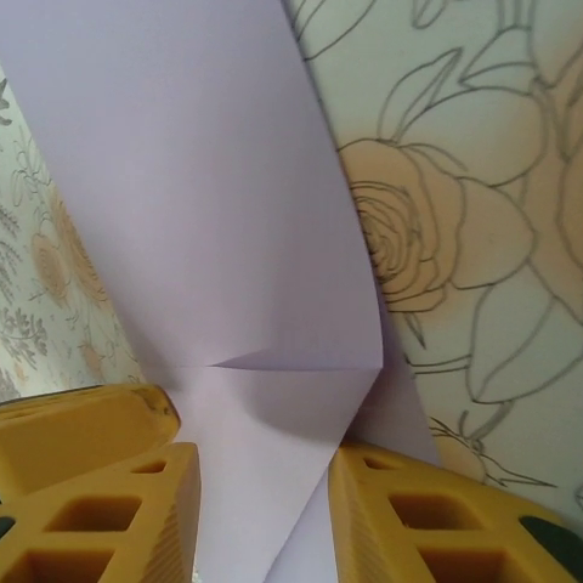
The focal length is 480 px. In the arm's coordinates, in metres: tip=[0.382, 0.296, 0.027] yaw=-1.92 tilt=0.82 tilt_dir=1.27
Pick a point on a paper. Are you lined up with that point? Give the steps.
Paper: pixel (173, 114)
Going straight down, the gripper lands at: (299, 439)
Gap right in the picture ≈ -0.035 m
Gap up in the picture ≈ 0.061 m
Picture right, in the arm's axes = (cos(yaw), sin(yaw)) = (cos(-1.92), sin(-1.92)) = (-0.342, -0.940)
Picture up, in the arm's axes = (-sin(yaw), cos(yaw)) = (0.940, -0.342)
Move = gap right · picture right + gap up · picture up = -0.035 · (-0.342, -0.940) + 0.061 · (0.940, -0.342) = (0.069, 0.012) m
New position = tip + move = (0.382, 0.296) + (0.069, 0.012) = (0.451, 0.308) m
Distance to move = √(0.069² + 0.012²) = 0.070 m
Lined up (within 0.02 m)? 0.070 ≥ 0.02, so no
